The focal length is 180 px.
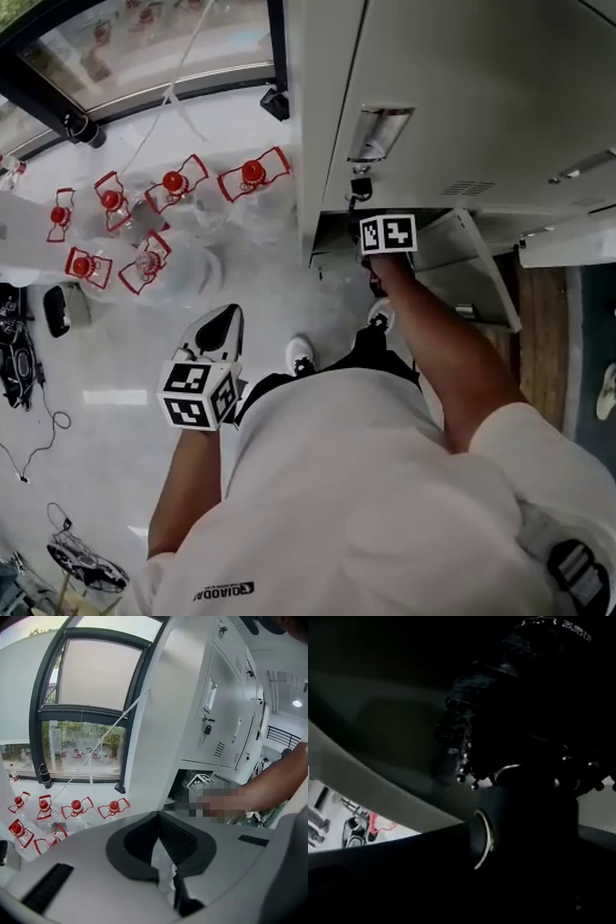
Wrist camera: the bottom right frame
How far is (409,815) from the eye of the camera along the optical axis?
0.539ft

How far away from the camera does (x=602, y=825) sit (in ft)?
0.82

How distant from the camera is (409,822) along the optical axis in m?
0.17

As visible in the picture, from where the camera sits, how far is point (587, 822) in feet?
0.88
